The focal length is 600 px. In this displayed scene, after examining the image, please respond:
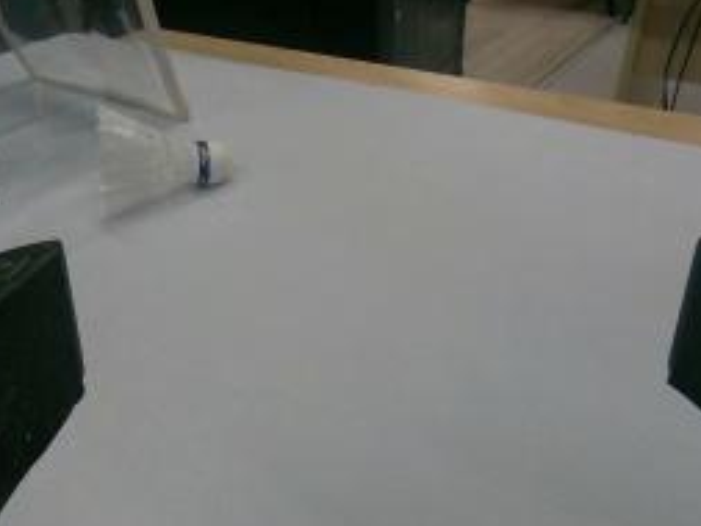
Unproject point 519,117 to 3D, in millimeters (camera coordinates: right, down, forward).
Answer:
(118, -102, 428)

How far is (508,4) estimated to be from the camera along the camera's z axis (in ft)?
10.793

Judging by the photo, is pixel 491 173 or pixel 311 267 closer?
pixel 311 267

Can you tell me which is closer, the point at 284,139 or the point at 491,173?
the point at 491,173

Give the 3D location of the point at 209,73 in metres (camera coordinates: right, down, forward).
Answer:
(-0.126, -0.169, 0.533)

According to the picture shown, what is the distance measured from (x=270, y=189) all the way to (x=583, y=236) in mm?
178

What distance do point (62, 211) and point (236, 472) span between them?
0.732 ft

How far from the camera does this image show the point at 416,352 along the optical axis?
25.0 centimetres

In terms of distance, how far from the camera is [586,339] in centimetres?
25.2

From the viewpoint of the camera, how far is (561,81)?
236.6cm

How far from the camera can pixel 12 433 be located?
7.1 centimetres

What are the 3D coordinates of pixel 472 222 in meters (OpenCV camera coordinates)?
(0.065, -0.021, 0.325)

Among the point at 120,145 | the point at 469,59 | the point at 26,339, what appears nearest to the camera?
the point at 26,339

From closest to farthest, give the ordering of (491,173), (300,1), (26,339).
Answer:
1. (26,339)
2. (491,173)
3. (300,1)

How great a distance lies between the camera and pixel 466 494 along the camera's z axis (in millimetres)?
197

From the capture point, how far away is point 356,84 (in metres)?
0.496

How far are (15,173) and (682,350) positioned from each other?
41.6 cm

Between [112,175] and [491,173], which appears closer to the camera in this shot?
[112,175]

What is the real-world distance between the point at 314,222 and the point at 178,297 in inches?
3.42

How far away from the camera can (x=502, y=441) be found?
21.3cm

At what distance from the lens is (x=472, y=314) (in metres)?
0.268

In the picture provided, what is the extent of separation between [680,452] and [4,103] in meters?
0.535

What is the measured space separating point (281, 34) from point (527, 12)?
208.5 cm
